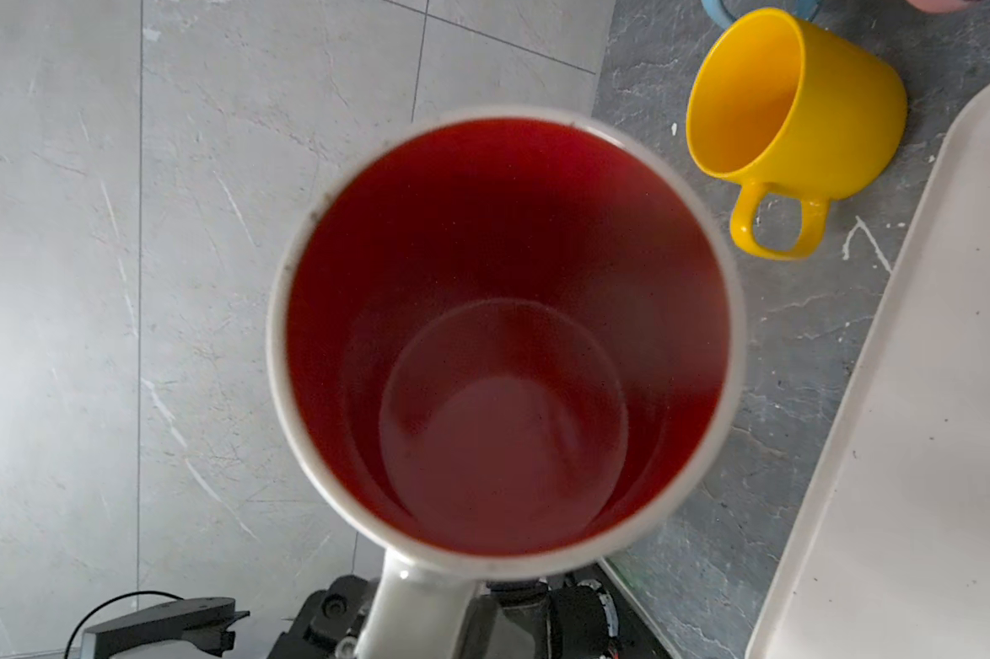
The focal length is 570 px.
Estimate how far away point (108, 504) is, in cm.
62.8
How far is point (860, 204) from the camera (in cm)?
34.8
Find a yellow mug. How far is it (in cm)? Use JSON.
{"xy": [798, 104], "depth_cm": 27.9}
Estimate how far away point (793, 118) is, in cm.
28.2
